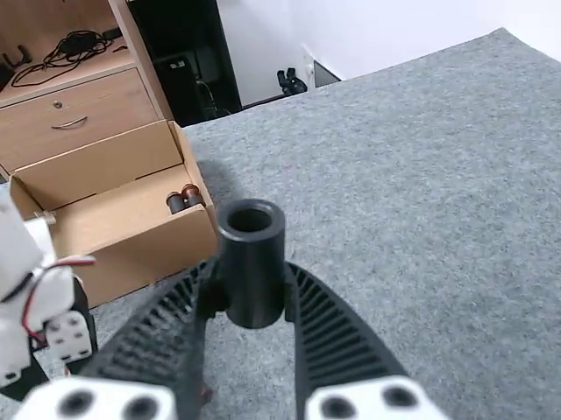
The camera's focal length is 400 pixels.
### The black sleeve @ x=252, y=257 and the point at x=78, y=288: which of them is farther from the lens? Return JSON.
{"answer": "point at x=78, y=288"}

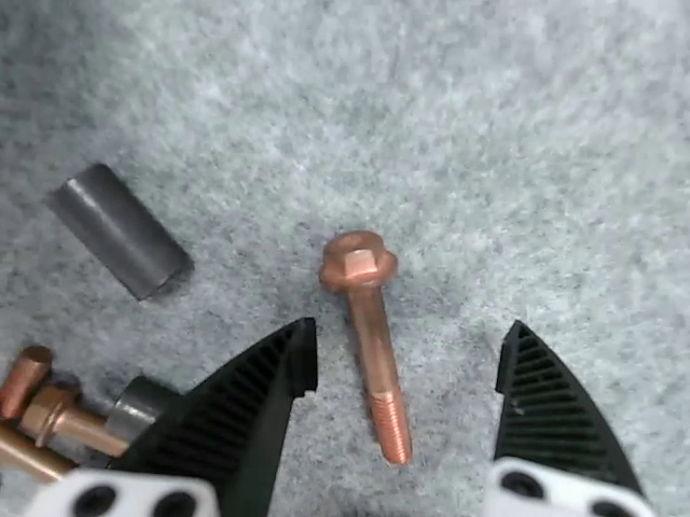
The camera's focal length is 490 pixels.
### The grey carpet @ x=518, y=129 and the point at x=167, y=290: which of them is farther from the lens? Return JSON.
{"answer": "point at x=167, y=290"}

